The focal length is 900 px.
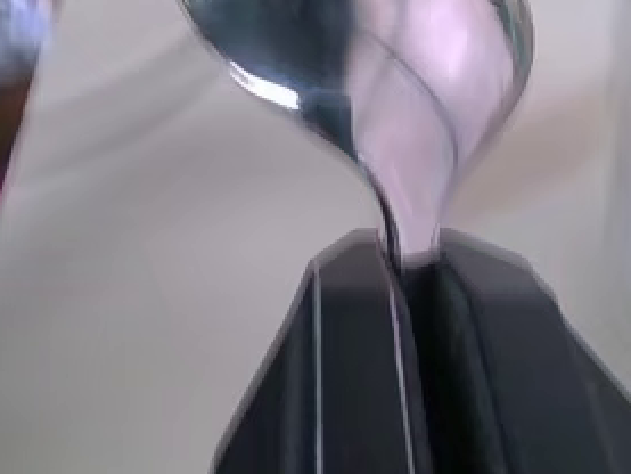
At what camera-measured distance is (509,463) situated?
0.062 metres

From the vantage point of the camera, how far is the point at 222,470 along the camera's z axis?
6.7 cm

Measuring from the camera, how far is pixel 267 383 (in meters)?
0.071

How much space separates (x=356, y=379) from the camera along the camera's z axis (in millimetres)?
69

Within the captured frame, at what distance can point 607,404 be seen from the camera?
0.068 m

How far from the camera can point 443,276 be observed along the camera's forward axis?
0.264ft
